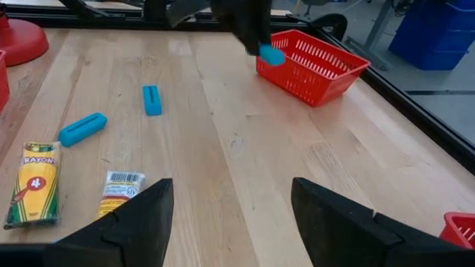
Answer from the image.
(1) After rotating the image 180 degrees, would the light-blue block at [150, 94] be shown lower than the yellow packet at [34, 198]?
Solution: yes
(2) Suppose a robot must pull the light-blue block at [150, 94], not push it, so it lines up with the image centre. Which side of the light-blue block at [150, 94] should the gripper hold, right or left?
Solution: right
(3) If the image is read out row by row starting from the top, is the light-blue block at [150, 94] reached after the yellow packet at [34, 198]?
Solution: no
